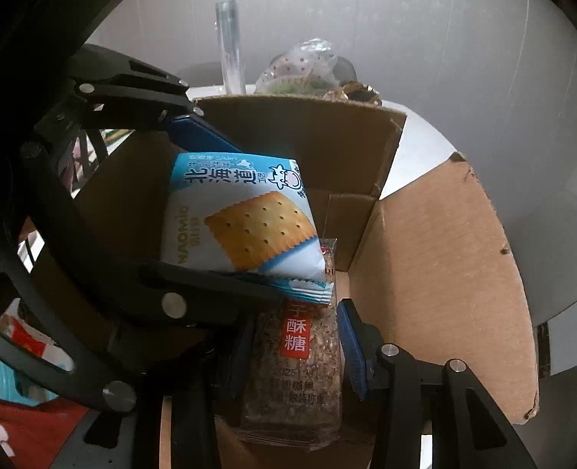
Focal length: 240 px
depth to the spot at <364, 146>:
13 cm
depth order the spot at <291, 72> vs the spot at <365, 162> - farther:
the spot at <291, 72>
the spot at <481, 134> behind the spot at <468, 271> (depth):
75 cm
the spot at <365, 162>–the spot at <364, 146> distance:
1 cm
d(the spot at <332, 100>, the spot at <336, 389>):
14 cm
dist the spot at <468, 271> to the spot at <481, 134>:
129 cm
